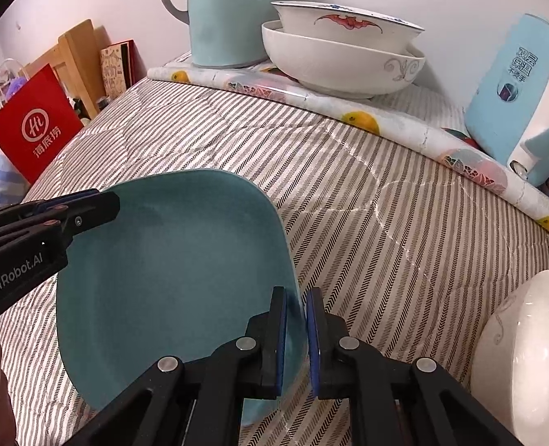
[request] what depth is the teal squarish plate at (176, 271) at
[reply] The teal squarish plate at (176, 271) sits 15.4 centimetres from the camera.
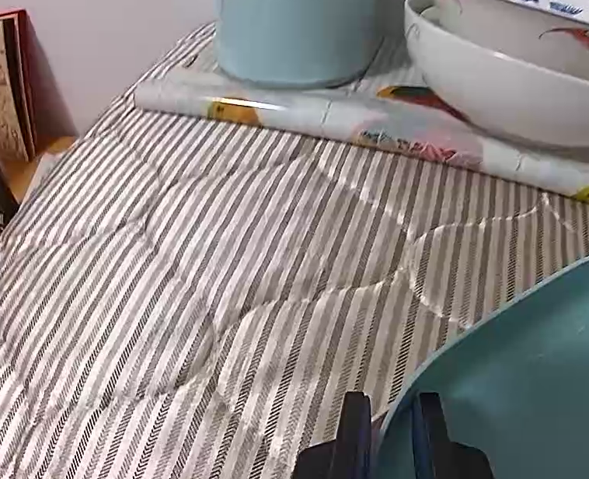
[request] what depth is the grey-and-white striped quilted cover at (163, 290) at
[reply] The grey-and-white striped quilted cover at (163, 290) sits 24.1 centimetres from the camera.
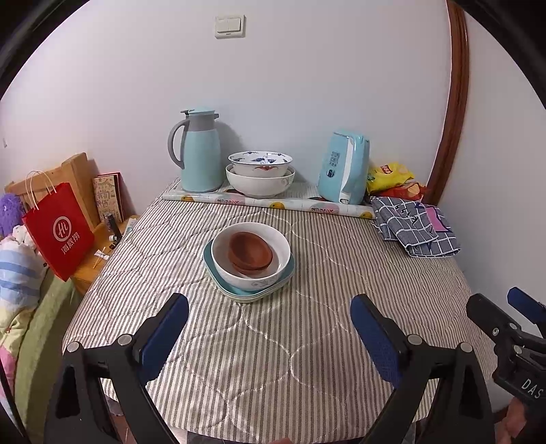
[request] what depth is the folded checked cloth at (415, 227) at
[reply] The folded checked cloth at (415, 227) sits 47.2 centimetres from the camera.
